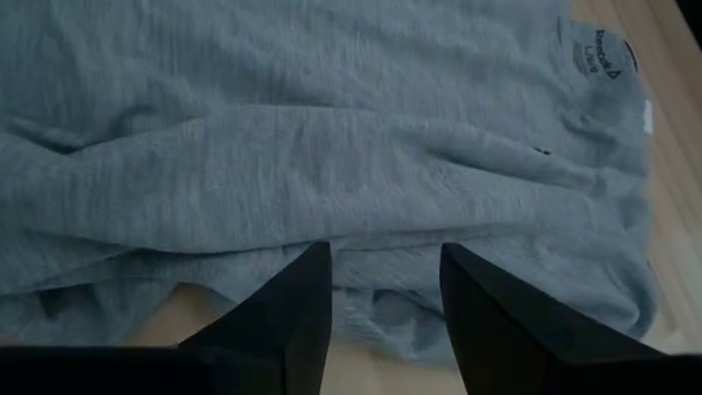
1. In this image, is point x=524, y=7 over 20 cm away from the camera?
Yes.
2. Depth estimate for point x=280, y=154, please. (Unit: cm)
18.2 cm.
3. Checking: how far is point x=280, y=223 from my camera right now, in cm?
17.1 cm.
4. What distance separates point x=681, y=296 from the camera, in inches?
12.2 in.
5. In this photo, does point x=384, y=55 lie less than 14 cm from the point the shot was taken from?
No.
